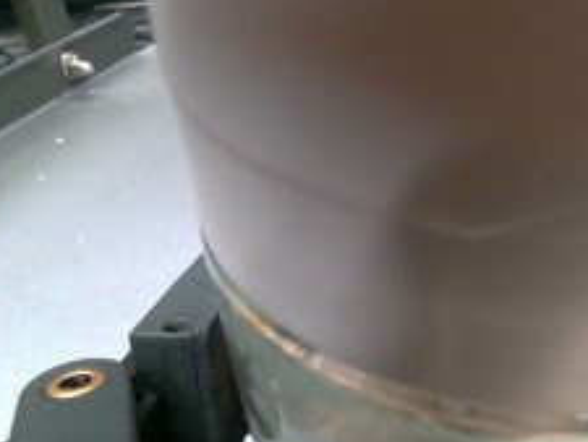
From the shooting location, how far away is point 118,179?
0.738ft

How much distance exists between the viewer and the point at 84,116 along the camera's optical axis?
0.851ft

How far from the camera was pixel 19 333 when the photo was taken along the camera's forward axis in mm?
170

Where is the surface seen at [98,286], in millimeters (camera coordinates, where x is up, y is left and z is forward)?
(-20, 58, 183)

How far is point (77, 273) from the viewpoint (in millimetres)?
188

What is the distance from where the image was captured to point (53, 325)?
0.172 m

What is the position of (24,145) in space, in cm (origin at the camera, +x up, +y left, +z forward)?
(2.9, 10.2, 24.4)

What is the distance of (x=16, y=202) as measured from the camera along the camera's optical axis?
0.706 feet

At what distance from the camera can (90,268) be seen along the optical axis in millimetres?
189

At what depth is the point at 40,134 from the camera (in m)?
0.249

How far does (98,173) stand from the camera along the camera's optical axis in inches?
8.96

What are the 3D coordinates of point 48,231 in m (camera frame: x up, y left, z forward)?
(-0.004, 0.079, 0.203)
